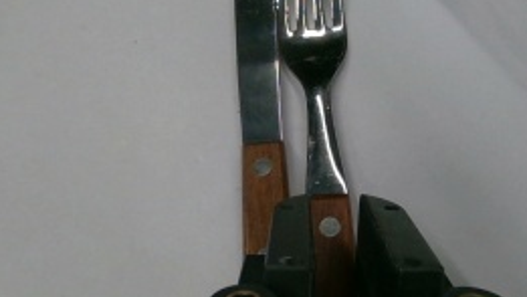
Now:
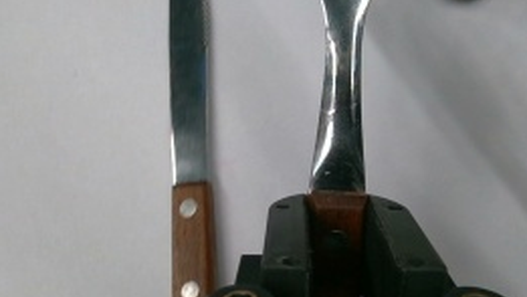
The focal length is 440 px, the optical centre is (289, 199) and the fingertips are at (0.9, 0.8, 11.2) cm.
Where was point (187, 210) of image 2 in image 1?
[261, 169]
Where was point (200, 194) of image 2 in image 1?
[276, 154]
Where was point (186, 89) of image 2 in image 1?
[255, 52]
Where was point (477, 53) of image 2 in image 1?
out of view
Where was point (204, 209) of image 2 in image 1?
[281, 168]
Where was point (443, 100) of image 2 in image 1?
out of view
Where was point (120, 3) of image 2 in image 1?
out of view
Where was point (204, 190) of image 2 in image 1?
[280, 150]
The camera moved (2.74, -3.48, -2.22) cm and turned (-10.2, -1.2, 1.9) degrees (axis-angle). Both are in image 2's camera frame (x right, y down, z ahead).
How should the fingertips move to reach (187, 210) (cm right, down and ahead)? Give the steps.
In image 1: (261, 169)
Lens distortion: small
Without the rotation = (261, 169) rotated by (10.2, 1.2, -1.9) degrees = (267, 89)
Parallax in y = 89 - 210 = -121 px
Pixels from centre = 89 - 199 = -110 px
Depth = (focal length × move down - pixels from centre × move ahead) / parallax = (440 × (-3.48) - (-110) × (-2.22)) / (-121) = (-1531.2 - 244.2) / (-121) = -1775.4 / (-121) = 14.7 cm
Right of the camera = (x - centre x) × depth / focal length = (187 - 289) × 14.7 / 440 = -3.4 cm
Down from the camera = (y - centre y) × depth / focal length = (210 - 199) × 14.7 / 440 = 0.4 cm
Offset = (right, down, depth) - fingertips = (-3.4, 0.4, 14.7) - (0.9, 0.8, 11.2) = (-4.3, -0.4, 3.5) cm
Would closing now pinch that exact spot? no
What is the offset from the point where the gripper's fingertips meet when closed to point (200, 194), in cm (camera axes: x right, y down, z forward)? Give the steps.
In image 1: (276, 154)
Lens distortion: small
Without the rotation = (276, 154) rotated by (10.2, 1.2, -1.9) degrees = (282, 73)
Parallax in y = 73 - 194 = -121 px
Pixels from centre = 73 - 199 = -126 px
Depth = (focal length × move down - pixels from centre × move ahead) / parallax = (440 × (-3.48) - (-126) × (-2.22)) / (-121) = (-1531.2 - 279.72) / (-121) = -1810.92 / (-121) = 15.0 cm
Right of the camera = (x - centre x) × depth / focal length = (200 - 289) × 15.0 / 440 = -3.0 cm
Down from the camera = (y - centre y) × depth / focal length = (194 - 199) × 15.0 / 440 = -0.2 cm
Offset = (right, down, depth) - fingertips = (-3.0, -0.2, 15.0) - (0.9, 0.8, 11.2) = (-3.9, -1.0, 3.8) cm
Would closing now pinch that exact spot? no
